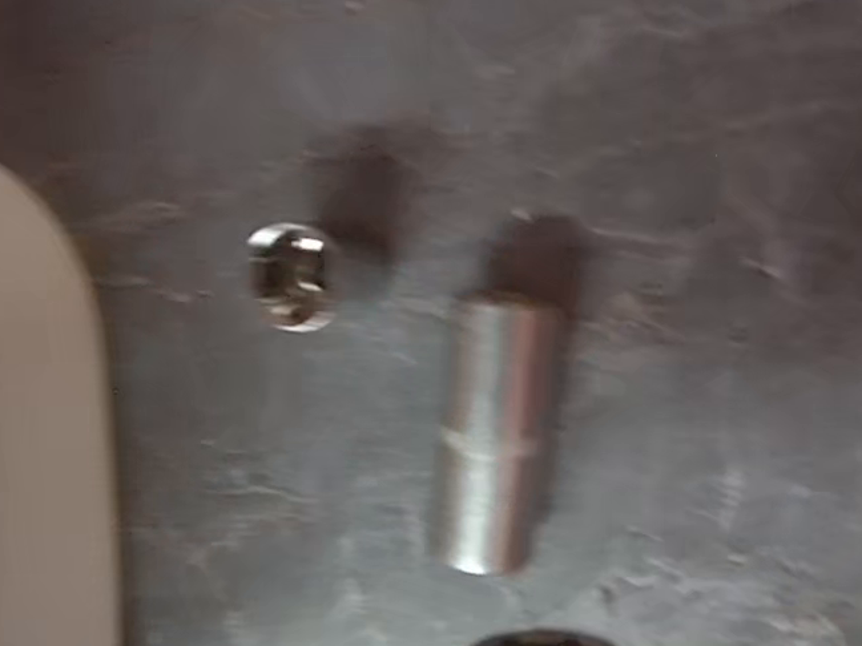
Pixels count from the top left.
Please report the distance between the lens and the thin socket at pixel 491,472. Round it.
6 in

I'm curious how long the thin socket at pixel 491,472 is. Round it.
2 in

